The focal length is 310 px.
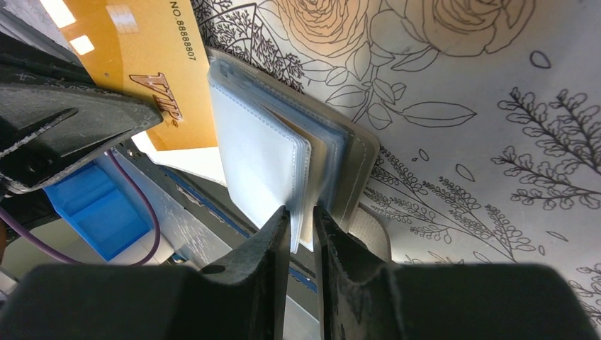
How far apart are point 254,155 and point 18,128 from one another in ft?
0.375

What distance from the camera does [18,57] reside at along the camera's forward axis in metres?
0.134

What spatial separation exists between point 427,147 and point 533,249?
44 millimetres

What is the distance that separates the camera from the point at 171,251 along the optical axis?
709mm

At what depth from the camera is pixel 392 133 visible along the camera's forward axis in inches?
4.01

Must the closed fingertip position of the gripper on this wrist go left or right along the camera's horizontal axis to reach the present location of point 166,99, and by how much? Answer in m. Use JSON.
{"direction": "left", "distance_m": 0.065}

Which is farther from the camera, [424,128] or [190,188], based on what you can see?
[190,188]

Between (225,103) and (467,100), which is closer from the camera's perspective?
(467,100)

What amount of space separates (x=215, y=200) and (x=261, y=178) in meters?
0.141

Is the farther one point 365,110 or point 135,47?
point 135,47

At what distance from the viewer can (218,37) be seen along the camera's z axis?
0.132 m

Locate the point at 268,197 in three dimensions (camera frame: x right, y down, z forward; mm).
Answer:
(-17, 12, 154)

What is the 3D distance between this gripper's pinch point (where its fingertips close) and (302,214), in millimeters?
6

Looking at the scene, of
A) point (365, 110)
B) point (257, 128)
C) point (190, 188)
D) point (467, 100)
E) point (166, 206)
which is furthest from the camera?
point (166, 206)

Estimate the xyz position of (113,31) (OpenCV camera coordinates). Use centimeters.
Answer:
(-7.8, -5.8, 12.4)

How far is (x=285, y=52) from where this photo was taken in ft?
0.367

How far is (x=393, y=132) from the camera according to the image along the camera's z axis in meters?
0.101

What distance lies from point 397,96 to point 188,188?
25.2 centimetres

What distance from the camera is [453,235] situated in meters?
0.111

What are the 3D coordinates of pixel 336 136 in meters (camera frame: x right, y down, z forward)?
(0.012, -0.013, 0.109)

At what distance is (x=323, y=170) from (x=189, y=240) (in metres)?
0.423

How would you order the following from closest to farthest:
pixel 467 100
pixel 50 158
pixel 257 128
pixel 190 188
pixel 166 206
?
pixel 467 100 → pixel 257 128 → pixel 50 158 → pixel 190 188 → pixel 166 206

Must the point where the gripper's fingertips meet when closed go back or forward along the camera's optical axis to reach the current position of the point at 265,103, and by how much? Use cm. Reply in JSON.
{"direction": "back", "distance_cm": 3.0}

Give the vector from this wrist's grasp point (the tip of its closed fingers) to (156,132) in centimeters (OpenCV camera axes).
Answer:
(-7.8, -4.1, 1.5)

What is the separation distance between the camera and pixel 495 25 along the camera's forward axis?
6.6cm

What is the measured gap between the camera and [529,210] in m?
0.086

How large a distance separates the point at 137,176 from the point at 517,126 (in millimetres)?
470
